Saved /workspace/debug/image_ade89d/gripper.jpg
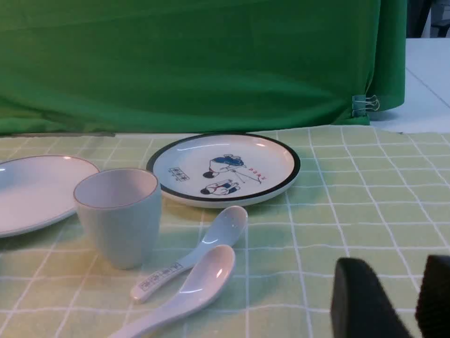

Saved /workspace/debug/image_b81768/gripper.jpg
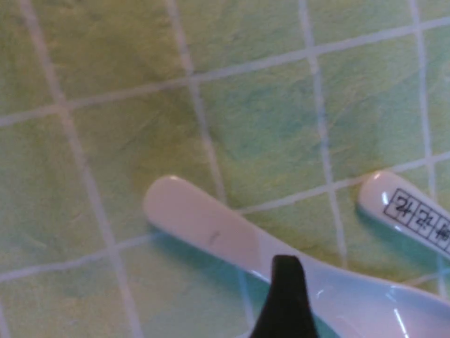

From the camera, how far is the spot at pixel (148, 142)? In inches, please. Approximately 5.3 inches.
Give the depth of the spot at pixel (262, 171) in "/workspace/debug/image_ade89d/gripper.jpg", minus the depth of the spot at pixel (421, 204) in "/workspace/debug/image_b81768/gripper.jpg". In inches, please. 15.3 inches.
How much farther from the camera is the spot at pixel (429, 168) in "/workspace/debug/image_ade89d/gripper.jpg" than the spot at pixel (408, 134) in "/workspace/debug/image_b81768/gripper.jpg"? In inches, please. 15.5 inches.
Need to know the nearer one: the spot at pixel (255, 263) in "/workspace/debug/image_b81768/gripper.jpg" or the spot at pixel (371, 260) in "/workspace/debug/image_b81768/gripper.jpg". The spot at pixel (255, 263) in "/workspace/debug/image_b81768/gripper.jpg".
